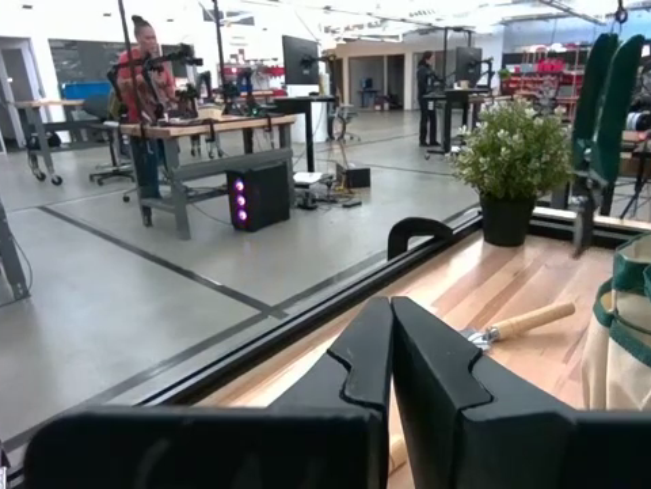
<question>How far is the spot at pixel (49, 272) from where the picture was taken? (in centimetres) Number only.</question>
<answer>312.5</answer>
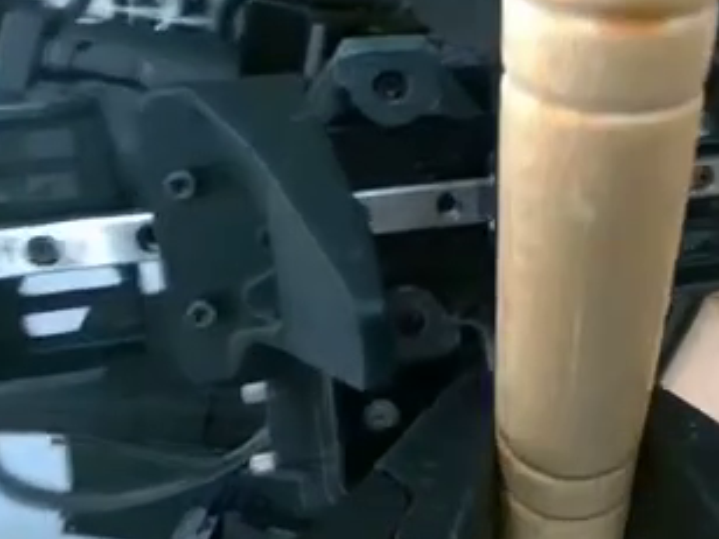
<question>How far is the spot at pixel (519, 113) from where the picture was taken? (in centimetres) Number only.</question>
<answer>6.4</answer>
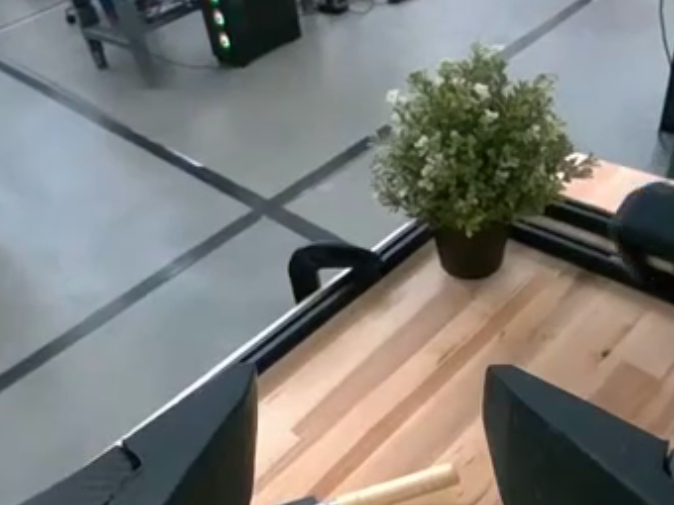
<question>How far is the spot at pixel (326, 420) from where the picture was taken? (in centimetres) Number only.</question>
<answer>56.4</answer>
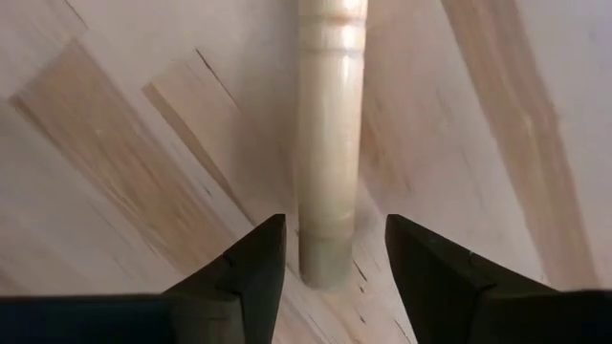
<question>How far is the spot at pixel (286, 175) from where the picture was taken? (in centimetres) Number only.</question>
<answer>11.4</answer>
